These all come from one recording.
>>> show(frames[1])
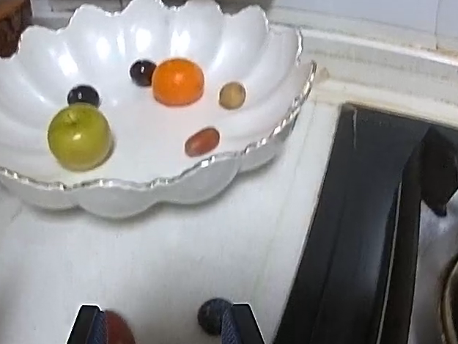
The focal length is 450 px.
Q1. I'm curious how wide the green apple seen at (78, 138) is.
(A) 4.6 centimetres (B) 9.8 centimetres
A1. (A)

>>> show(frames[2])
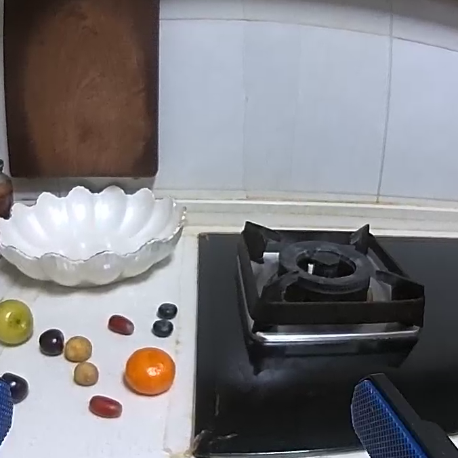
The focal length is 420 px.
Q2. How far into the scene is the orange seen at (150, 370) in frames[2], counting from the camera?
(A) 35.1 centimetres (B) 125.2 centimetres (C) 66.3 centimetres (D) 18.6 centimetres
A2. (A)

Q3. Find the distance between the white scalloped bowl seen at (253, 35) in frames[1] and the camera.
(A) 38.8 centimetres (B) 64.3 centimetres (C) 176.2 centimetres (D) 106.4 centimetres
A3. (A)

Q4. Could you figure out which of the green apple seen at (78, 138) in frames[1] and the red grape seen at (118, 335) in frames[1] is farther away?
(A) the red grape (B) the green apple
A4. (B)

